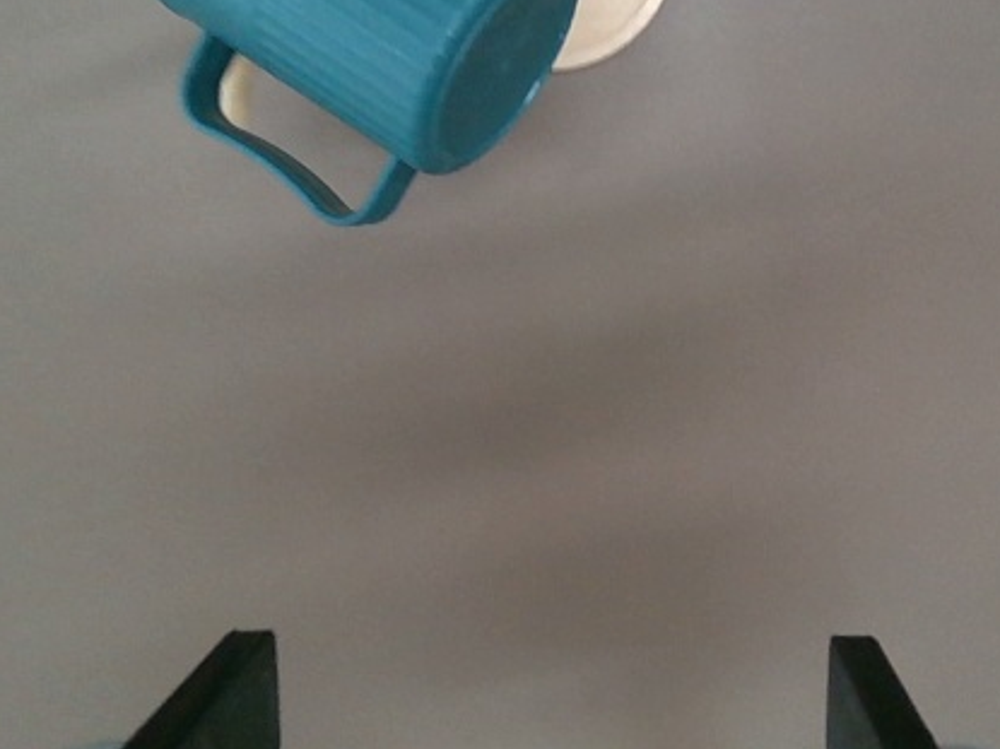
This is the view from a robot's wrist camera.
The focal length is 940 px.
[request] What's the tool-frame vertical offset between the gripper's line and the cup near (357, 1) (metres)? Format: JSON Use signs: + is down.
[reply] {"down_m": -0.131}
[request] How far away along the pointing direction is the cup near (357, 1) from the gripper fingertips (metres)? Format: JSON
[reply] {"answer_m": 0.082}
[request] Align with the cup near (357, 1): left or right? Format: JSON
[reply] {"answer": "left"}
